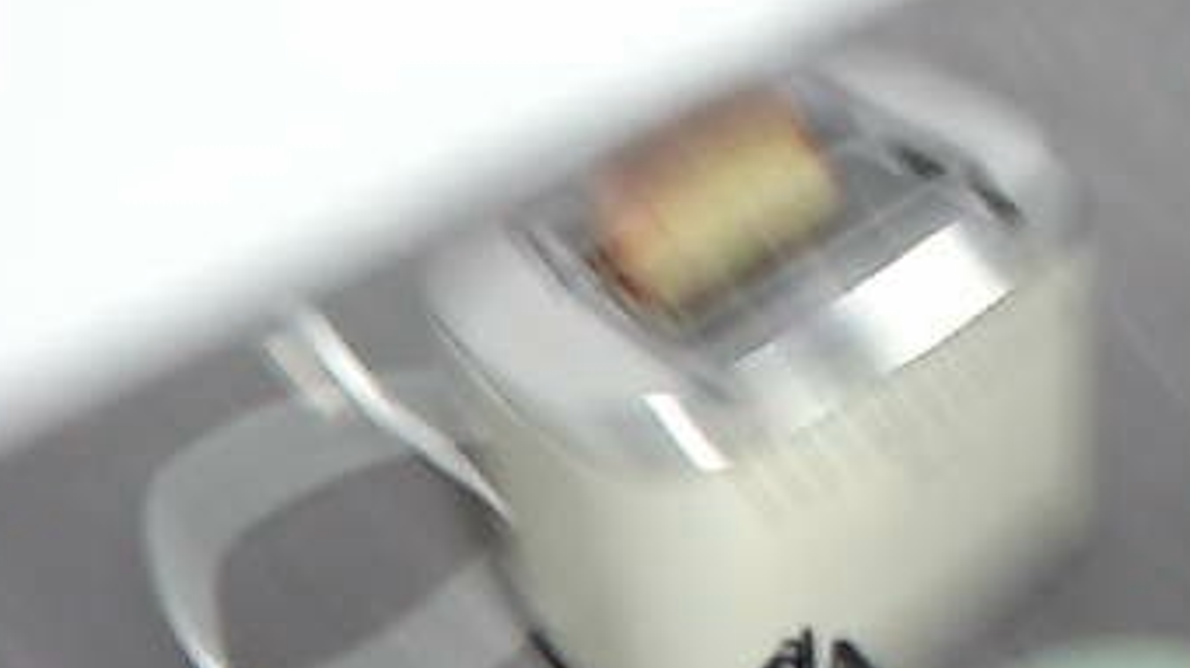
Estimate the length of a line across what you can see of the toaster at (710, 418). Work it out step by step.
Physical size: about 25.3 cm
Opposite edges: (493, 488), (1090, 298)
Apparent size = sqrt((1090 - 493)^2 + (488 - 298)^2) = 627 px
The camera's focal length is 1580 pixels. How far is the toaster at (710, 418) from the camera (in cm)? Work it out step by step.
Depth = focal length * physical size / apparent size = 1580 * 25.3 / 627 = 63.8 cm
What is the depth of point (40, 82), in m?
0.819
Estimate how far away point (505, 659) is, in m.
0.707
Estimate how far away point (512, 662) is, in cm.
70.6
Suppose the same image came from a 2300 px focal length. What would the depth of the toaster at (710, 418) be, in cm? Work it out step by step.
Depth = focal length * physical size / apparent size = 2300 * 25.3 / 627 = 92.8 cm
